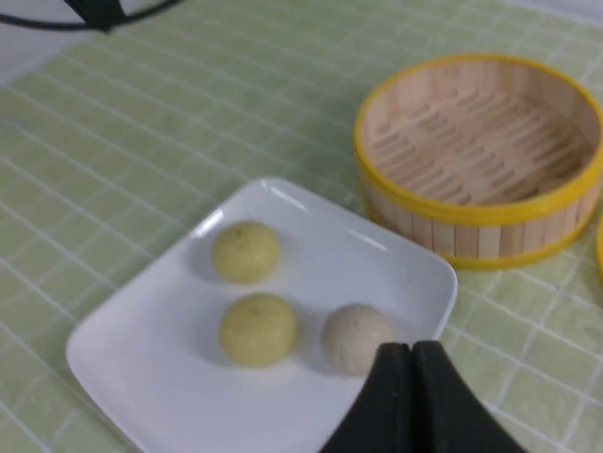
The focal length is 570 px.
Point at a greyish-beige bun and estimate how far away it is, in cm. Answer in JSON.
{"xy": [355, 336], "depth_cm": 40.1}
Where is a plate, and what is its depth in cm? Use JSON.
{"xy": [160, 389], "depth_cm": 42.5}
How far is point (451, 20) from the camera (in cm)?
77.0
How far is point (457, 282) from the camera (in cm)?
47.4
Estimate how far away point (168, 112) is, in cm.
67.3
